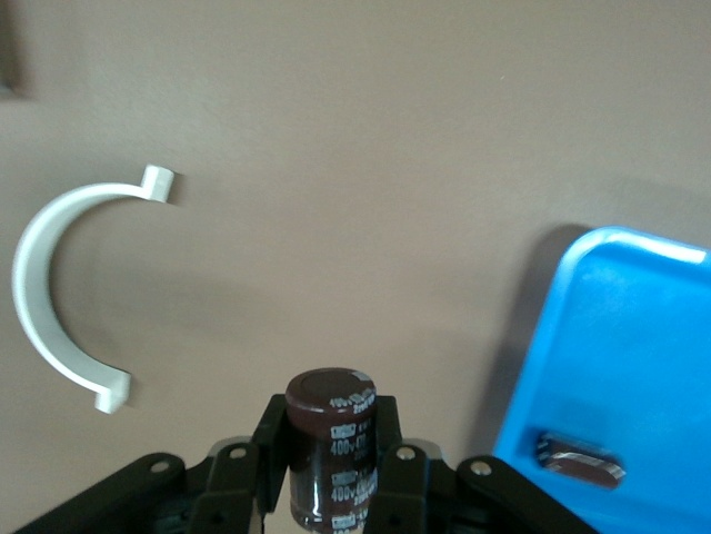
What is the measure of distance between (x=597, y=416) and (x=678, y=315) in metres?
0.10

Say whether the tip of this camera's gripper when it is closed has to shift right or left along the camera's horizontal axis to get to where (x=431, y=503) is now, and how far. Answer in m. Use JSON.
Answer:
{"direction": "right", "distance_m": 0.028}

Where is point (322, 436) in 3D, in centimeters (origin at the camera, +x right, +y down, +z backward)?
(-1.1, 5.0, -13.1)

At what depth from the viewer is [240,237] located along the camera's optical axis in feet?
1.12

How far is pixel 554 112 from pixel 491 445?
0.27 m

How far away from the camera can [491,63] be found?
1.048 feet

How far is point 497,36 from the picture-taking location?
317mm

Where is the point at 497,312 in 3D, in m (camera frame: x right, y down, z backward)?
(0.112, 0.033, -0.348)

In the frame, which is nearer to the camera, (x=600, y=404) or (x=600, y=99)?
(x=600, y=99)

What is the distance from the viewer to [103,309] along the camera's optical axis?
35.2cm

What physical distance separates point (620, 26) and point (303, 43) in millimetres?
234

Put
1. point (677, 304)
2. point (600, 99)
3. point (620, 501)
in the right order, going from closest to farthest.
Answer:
point (600, 99) → point (677, 304) → point (620, 501)

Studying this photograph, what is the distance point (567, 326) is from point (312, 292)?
0.682 feet

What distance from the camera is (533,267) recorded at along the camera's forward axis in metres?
0.34

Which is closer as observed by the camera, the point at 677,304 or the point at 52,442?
the point at 677,304

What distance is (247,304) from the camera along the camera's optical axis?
1.146 feet

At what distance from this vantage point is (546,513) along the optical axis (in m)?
0.09

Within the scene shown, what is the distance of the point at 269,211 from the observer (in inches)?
13.30

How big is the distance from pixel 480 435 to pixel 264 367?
0.626 feet

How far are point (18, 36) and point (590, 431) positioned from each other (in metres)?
0.55

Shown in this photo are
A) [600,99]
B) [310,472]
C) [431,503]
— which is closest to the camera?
[431,503]

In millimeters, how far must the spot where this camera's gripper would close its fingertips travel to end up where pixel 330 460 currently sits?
33

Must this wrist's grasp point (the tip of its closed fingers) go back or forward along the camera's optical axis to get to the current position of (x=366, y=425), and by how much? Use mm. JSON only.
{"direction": "back", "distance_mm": 29}

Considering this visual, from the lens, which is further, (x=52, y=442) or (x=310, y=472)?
(x=52, y=442)

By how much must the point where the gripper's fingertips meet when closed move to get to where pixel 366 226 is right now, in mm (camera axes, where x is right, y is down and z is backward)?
(16, -98, -175)

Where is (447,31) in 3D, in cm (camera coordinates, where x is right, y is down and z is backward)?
(6.5, -17.7, -31.6)

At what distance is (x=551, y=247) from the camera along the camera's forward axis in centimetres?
34.0
